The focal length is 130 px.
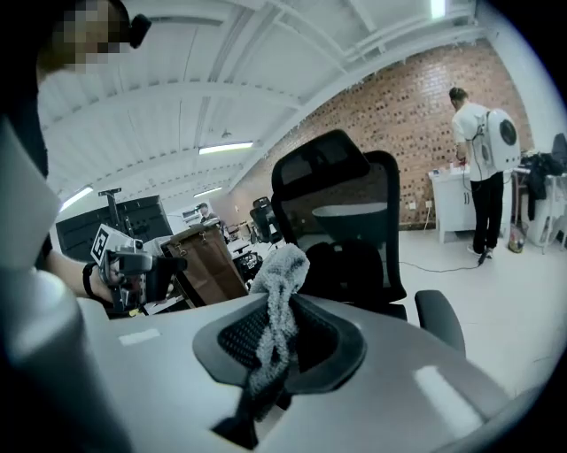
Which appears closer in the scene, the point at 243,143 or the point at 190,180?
the point at 243,143

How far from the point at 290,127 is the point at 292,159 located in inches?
115.00

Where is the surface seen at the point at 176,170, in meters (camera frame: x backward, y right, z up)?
(-2.975, -3.008, 1.617)

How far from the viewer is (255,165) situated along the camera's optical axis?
4.098m

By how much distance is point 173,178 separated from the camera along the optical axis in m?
3.274

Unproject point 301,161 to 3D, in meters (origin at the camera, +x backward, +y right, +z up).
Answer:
(-0.480, 0.065, 0.256)

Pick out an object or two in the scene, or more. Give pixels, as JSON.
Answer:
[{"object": "cloth", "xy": [278, 275]}]

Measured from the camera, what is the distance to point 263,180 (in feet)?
13.382

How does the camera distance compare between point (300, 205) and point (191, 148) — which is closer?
point (300, 205)

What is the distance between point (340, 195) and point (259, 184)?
4245mm

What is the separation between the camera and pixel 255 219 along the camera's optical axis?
2393 millimetres

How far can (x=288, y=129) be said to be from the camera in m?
2.673

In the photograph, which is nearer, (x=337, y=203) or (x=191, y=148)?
(x=337, y=203)

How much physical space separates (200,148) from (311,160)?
2.673 metres

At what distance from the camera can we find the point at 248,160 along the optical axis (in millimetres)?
4222

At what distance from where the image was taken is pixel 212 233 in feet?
2.191

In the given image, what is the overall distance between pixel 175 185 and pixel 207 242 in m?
4.530

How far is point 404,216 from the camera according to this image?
1.800m
